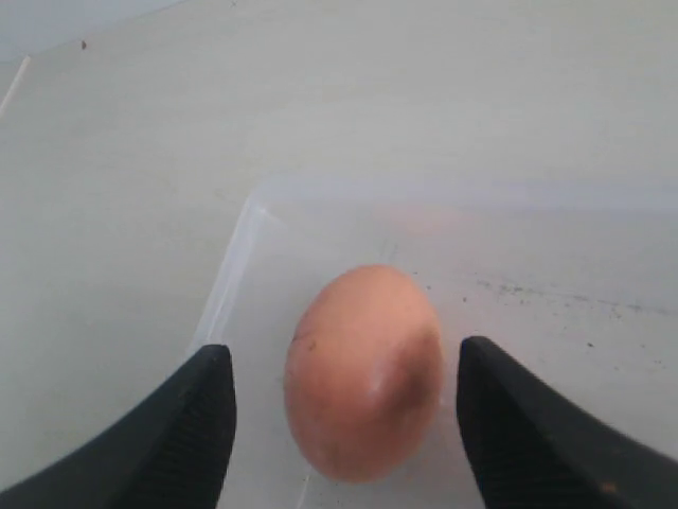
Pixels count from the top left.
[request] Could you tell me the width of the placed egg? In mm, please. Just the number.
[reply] 41
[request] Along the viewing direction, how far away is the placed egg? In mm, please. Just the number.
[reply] 122
